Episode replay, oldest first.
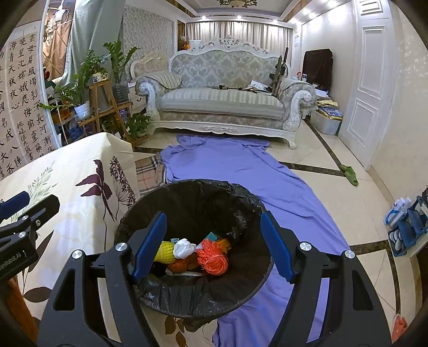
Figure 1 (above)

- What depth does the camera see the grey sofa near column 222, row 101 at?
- Approximately 1436 millimeters
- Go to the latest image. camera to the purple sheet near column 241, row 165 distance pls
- Approximately 1320 millimeters
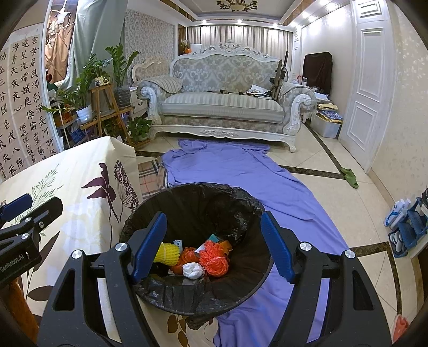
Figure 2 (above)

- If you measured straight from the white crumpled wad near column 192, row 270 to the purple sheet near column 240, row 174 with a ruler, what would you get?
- Approximately 1038 millimeters
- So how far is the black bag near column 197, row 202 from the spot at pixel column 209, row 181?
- Approximately 844 millimeters
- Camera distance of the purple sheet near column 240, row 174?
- Approximately 1286 millimeters
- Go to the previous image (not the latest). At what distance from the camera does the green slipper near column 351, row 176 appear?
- Approximately 1189 millimeters
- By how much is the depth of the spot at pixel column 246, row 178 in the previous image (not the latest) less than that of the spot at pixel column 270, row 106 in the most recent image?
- 197 millimeters
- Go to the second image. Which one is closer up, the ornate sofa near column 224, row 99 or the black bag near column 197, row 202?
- The black bag
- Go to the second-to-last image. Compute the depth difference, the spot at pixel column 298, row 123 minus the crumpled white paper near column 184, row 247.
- Approximately 1128 millimeters
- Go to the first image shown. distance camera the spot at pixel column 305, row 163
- Approximately 1386 millimeters
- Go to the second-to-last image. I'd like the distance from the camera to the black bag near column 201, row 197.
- Approximately 356 millimeters
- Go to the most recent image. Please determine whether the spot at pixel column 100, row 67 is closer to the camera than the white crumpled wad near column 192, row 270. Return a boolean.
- False
